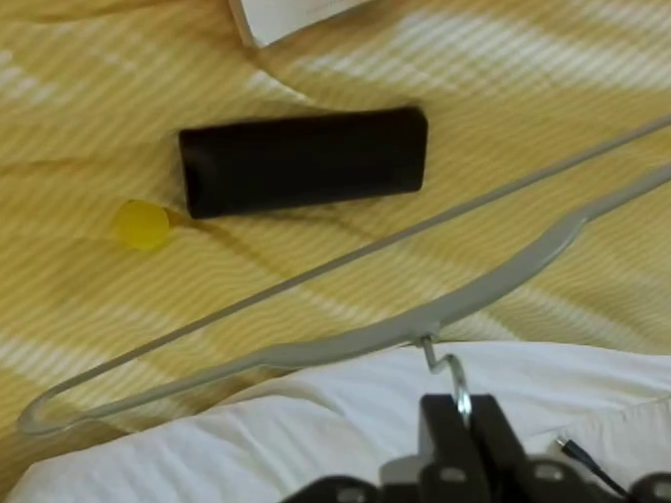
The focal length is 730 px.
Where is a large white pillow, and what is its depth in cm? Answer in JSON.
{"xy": [139, 480], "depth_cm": 45.4}
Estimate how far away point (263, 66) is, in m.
0.406
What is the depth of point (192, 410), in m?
0.541
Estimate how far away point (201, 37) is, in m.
0.390
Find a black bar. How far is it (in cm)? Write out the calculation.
Position in the image: (303, 162)
Edges: (181, 175), (426, 146)
Apparent size = √((426 − 181)² + (175 − 146)²) = 247 px
Physical size ≈ 15.6 cm
Depth = focal length × physical size / apparent size = 730 × 15.6 / 247 = 46.1 cm
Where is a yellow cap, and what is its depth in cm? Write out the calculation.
Position in the image: (141, 224)
Edges: (113, 225), (169, 225)
Apparent size = 169 − 113 = 56 px
Physical size ≈ 3.4 cm
Depth = focal length × physical size / apparent size = 730 × 3.4 / 56 = 44.3 cm
